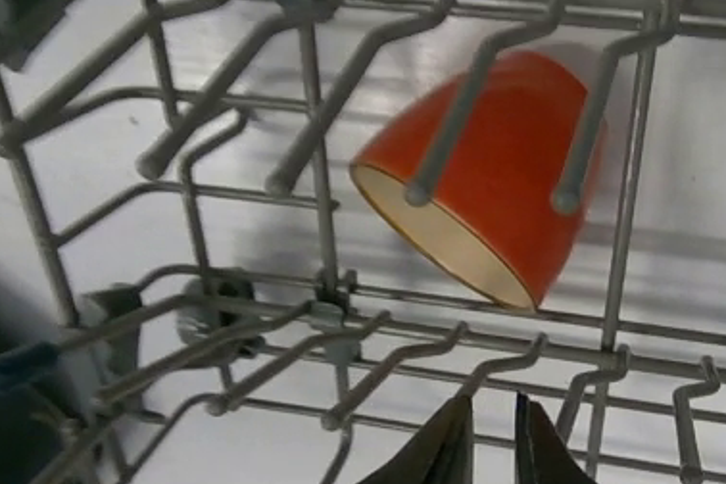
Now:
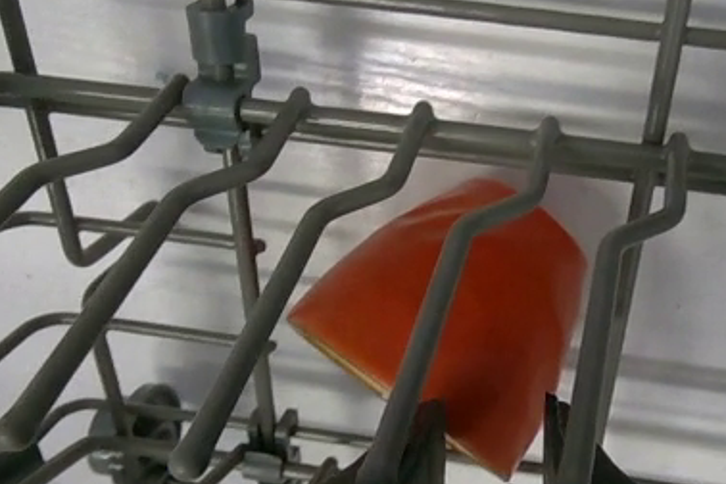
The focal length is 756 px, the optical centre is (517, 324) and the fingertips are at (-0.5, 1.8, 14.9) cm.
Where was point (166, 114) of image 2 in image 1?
out of view
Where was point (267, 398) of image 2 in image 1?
[331, 256]
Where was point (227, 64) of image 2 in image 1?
out of view
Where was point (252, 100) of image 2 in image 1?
out of view
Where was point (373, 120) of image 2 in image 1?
out of view
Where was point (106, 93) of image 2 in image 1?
out of view
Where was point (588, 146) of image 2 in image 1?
out of view
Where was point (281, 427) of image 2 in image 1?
[343, 283]
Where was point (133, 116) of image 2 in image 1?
out of view
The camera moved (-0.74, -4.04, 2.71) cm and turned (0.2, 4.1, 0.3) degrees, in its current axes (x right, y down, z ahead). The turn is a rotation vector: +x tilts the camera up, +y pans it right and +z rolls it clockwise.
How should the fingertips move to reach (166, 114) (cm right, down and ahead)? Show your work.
In image 1: out of view, so can't triangulate
Estimated depth ~ 14.6 cm
Right of the camera = (x - centre x) * depth / focal length = (166 - 517) * 14.6 / 756 = -6.8 cm
Down from the camera = (y - centre y) * depth / focal length = (114 - 324) * 14.6 / 756 = -4.1 cm
Offset = (right, down, depth) - fingertips = (-6.8, -4.1, 14.6) - (-0.5, 1.8, 14.9) = (-6.3, -5.9, -0.3) cm
If I closed now, would that point be between the fingertips? no
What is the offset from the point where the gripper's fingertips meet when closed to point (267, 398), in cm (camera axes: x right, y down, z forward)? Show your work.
In image 1: (331, 256)
Lens distortion: small
With the camera's turn undone = (331, 256) rotated by (-0.2, -4.1, -0.3) degrees = (272, 258)
Parallax in y = 258 - 398 = -140 px
Pixels from centre = 258 - 324 = -66 px
Depth = (focal length * move down - pixels from centre * move ahead) / parallax = (756 * (-4.04) - (-66) * 2.71) / (-140) = (-3054.24 - (-178.86)) / (-140) = -2875.38 / (-140) = 20.5 cm
Right of the camera = (x - centre x) * depth / focal length = (267 - 517) * 20.5 / 756 = -6.8 cm
Down from the camera = (y - centre y) * depth / focal length = (398 - 324) * 20.5 / 756 = 2.0 cm
Offset = (right, down, depth) - fingertips = (-6.8, 2.0, 20.5) - (-0.5, 1.8, 14.9) = (-6.3, 0.2, 5.6) cm
If I closed now, would that point be between the fingertips? no
